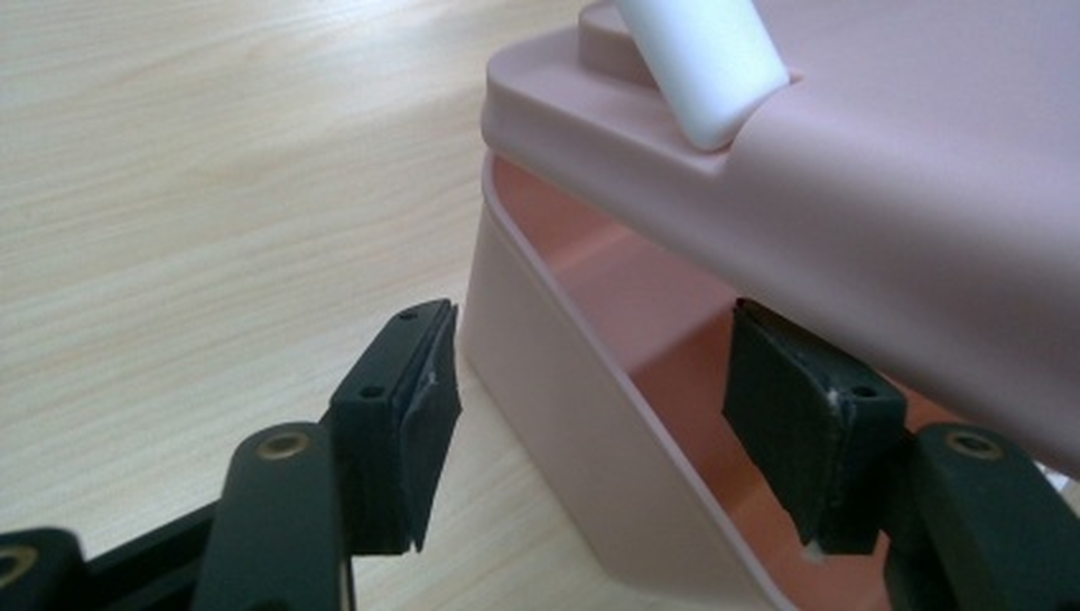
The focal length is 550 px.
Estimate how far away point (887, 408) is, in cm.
6.8
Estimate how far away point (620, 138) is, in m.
0.108
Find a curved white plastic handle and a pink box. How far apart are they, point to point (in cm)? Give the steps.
Curved white plastic handle: at (704, 42), depth ≈ 8.1 cm
Pink box: at (880, 212), depth ≈ 6.8 cm
Offset in the image plane ≈ 3.3 cm
Depth offset = 8.1 - 6.8 = 1.3 cm
Straight-line distance = sqrt(offset in the image plane^2 + depth offset^2) = sqrt(3.3^2 + 1.3^2) = 3.5 cm
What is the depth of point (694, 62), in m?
0.082
